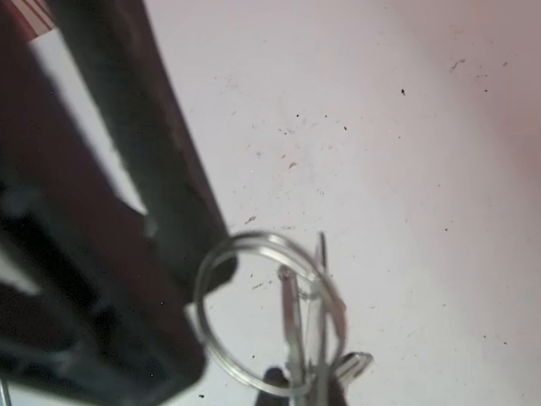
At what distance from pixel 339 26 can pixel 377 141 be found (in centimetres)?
14.3

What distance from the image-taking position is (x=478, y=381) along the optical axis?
1.233 ft

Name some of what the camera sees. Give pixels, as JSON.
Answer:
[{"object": "bigger split ring", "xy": [263, 312]}]

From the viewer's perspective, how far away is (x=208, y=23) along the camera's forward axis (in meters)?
0.527

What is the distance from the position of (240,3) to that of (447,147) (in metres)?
0.286

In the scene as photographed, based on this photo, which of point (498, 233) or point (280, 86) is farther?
point (280, 86)

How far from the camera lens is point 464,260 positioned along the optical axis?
15.99 inches

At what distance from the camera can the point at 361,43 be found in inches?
19.46

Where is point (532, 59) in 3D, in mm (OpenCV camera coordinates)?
(277, -142, 463)

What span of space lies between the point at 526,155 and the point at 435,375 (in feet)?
0.680

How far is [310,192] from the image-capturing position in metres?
0.443

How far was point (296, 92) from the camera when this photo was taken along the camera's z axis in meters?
0.482

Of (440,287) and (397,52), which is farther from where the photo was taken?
(397,52)

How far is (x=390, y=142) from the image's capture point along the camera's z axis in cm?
45.1

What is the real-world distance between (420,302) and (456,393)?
6.6cm

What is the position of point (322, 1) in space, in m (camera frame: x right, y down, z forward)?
(0.061, -0.224, 0.519)

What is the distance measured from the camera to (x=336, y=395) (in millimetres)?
89
